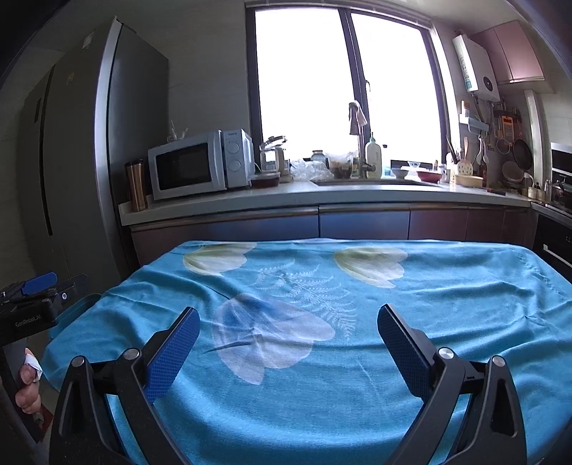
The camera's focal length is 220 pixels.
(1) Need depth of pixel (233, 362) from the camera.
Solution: 0.19 meters
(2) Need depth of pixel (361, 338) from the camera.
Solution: 0.21 meters
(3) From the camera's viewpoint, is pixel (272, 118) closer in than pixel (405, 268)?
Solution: no
